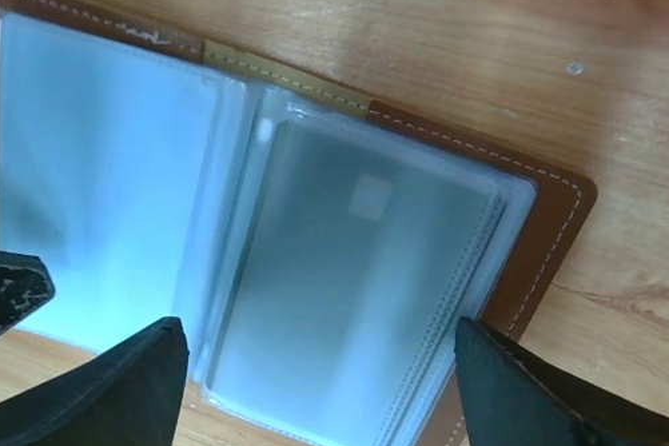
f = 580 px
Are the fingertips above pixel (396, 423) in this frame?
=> Yes.
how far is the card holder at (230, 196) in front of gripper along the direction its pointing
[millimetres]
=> About 26mm.
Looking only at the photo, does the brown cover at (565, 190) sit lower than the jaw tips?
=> No.
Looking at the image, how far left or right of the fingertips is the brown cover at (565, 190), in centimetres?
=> My estimate is 6.4cm right.
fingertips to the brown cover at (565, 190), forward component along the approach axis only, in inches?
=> The brown cover at (565, 190): 0.8in.
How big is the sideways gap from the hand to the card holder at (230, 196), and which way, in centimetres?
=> Close to 1.7cm left.
